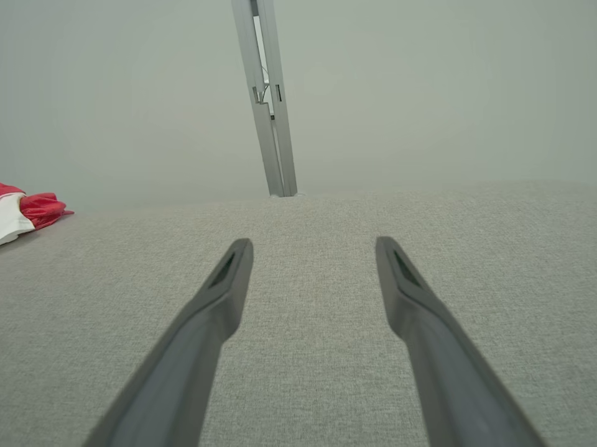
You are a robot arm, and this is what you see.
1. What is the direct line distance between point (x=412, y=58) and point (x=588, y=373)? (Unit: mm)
612mm
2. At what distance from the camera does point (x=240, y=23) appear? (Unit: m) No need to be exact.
0.62m
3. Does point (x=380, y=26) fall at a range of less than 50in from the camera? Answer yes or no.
yes
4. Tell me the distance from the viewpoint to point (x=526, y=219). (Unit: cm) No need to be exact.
35cm
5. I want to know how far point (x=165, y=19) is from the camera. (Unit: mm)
629mm
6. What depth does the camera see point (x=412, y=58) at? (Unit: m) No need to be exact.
0.62m
